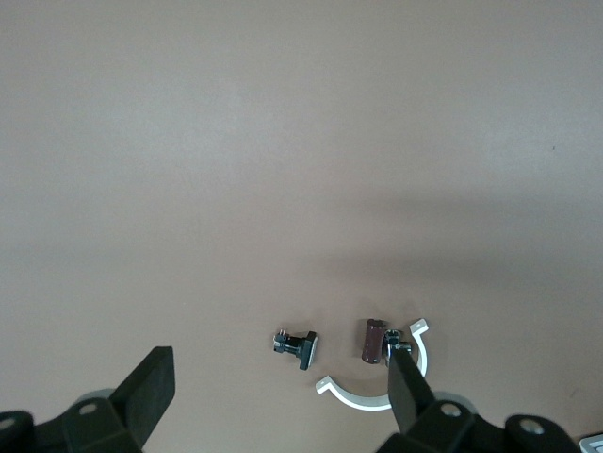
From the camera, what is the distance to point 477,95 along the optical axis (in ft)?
1.638

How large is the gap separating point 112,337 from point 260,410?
0.269m

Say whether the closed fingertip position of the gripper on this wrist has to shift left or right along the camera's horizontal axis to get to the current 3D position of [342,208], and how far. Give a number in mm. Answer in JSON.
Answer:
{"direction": "right", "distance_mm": 66}

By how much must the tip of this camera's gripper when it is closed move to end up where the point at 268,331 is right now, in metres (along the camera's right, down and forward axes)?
(-0.047, 0.097, 0.412)

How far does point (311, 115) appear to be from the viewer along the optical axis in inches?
20.24

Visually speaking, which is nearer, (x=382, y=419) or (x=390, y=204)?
(x=390, y=204)

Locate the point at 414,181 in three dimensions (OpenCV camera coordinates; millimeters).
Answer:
(157, -70, 524)

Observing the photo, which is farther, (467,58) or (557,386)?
(557,386)

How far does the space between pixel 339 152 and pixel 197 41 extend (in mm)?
250

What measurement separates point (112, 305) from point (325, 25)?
52.7cm

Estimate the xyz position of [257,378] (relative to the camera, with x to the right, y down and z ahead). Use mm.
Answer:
(-76, 240, 591)

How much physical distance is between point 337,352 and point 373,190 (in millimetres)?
259

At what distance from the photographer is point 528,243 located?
532mm

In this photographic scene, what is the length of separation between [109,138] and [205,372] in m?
0.392

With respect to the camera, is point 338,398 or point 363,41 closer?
point 363,41

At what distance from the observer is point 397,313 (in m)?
0.560

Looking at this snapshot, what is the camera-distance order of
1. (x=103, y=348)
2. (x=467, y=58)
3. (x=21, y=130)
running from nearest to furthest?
(x=467, y=58) → (x=21, y=130) → (x=103, y=348)

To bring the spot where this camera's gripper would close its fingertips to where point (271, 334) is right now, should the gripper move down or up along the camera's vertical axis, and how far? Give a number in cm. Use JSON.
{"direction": "down", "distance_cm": 10.2}

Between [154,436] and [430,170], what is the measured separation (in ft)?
2.052

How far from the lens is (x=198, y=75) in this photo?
1.677 ft

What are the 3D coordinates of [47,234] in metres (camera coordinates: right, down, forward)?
(-0.400, 0.006, 0.563)

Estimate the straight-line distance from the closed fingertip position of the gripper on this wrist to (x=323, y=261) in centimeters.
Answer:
38.9

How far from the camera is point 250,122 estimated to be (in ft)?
1.704

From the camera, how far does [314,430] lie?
0.603 meters

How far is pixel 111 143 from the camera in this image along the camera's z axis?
1.752 ft

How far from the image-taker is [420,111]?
1.661ft

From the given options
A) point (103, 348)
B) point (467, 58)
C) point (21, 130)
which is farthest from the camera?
point (103, 348)
